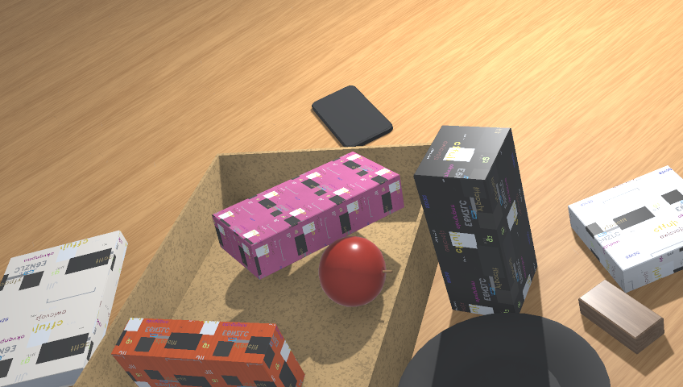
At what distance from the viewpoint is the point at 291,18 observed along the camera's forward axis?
147.8 centimetres

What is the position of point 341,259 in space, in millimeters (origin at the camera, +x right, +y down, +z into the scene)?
(0, 66, 836)

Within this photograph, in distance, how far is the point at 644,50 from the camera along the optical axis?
1.096 m

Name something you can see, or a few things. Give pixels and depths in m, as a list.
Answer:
- phone (352, 117): 1.155 m
- book (57, 310): 0.984 m

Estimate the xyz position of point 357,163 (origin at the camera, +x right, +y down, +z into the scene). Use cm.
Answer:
(1.8, -3.4, 92.3)

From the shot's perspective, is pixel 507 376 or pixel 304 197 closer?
pixel 507 376

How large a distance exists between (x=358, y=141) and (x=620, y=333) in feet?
1.545

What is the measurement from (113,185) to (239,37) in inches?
16.02

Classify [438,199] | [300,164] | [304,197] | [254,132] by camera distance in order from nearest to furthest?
[438,199]
[304,197]
[300,164]
[254,132]

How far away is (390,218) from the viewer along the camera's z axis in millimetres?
973

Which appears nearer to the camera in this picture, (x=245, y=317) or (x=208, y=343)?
(x=208, y=343)

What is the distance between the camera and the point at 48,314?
0.982 m

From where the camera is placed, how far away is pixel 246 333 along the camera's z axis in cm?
77.0

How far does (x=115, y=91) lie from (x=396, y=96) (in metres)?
0.547

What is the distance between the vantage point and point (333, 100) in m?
1.205

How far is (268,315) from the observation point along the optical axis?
2.971ft

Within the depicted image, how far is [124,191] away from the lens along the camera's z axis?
1.190m

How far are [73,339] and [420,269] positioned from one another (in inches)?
15.90
